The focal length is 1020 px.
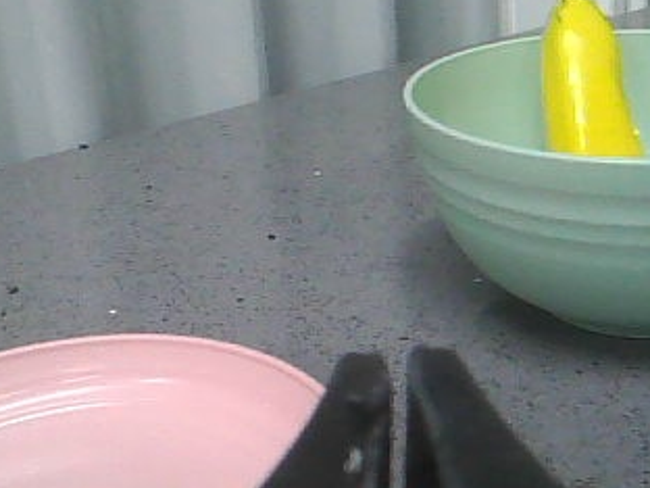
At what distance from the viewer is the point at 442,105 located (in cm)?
45.9

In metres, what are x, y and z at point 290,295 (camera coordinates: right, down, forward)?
(-0.016, 0.024, 0.482)

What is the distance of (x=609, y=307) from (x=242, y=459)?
0.141 m

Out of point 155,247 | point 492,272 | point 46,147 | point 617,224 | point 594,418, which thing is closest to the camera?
point 617,224

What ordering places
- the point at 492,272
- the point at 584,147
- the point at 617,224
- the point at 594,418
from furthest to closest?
the point at 584,147 → the point at 492,272 → the point at 594,418 → the point at 617,224

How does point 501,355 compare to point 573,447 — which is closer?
point 573,447

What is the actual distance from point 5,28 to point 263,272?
294 mm

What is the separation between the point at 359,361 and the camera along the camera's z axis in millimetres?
109

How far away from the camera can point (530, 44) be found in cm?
49.6

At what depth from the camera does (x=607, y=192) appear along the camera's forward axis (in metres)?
0.335

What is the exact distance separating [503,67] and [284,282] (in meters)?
0.148

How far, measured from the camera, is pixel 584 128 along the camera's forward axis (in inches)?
17.81

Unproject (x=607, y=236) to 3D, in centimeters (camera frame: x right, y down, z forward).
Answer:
(9.6, -0.2, 34.5)

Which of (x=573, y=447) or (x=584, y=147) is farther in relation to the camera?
(x=584, y=147)

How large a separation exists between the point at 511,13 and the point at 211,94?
1.018 feet

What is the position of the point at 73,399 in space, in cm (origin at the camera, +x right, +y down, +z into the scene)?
(-9.1, 5.6, 38.7)

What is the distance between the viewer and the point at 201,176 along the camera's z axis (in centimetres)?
64.2

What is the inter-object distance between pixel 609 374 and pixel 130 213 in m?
0.301

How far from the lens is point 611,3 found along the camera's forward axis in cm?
97.0

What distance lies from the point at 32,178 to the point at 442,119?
313mm

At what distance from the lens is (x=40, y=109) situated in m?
0.703

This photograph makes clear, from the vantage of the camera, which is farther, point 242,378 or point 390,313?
point 390,313

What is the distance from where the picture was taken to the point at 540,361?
16.16 inches
